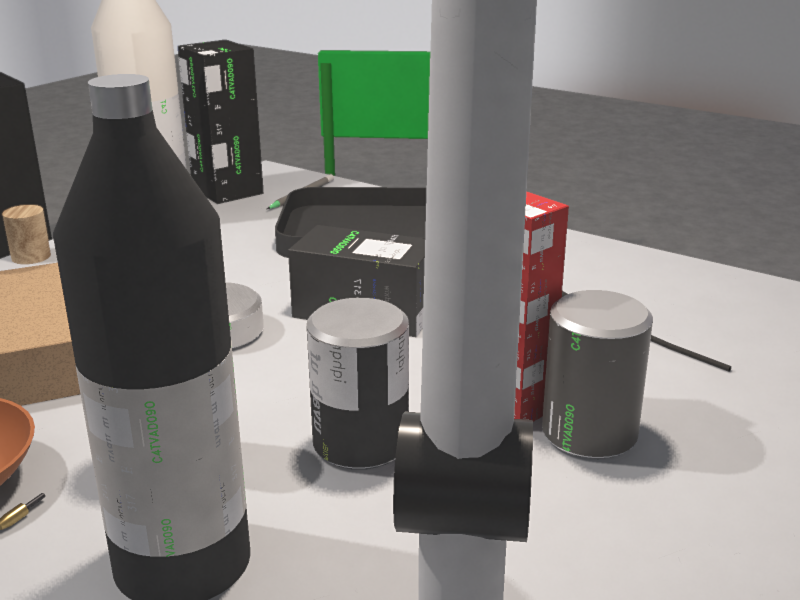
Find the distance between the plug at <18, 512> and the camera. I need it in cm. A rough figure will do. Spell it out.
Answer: sixty-five centimetres
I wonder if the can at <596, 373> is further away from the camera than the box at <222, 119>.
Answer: no
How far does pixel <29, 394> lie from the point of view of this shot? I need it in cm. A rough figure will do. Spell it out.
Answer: seventy-eight centimetres
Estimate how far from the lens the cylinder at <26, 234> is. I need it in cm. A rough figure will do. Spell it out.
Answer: one hundred three centimetres
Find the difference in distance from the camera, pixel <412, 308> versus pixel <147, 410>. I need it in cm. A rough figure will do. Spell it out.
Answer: thirty-six centimetres
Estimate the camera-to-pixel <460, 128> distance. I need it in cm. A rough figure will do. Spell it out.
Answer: thirty-seven centimetres
